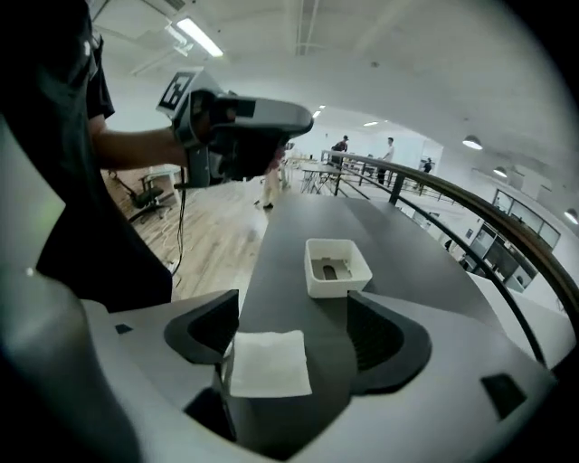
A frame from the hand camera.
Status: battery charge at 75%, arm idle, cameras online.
Prompt: Could you estimate how far the point @ (x=298, y=225) is from the camera?
Response: 54.4 cm

Prompt: Give the depth of point (x=336, y=281) relative to the camera.
Response: 25.3 cm

Prompt: Tell me the distance between the camera and point (x=415, y=241).
Response: 49.5 cm

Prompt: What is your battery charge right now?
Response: 75%

Prompt: What's the range from the camera to point (x=208, y=286)?
Response: 110.8 cm

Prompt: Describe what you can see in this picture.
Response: A gripper with two black fingers faces a grey surface holding a white container and a white square item, while a person in dark clothes holds a device on the left and others stand in the background of a bright room.

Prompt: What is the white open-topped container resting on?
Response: It is resting on the long dark grey surface in front of the gripper.

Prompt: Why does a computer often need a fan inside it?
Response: The fan moves air over hot parts such as the processor to keep them from overheating.

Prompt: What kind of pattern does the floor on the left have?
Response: Wood-plank pattern

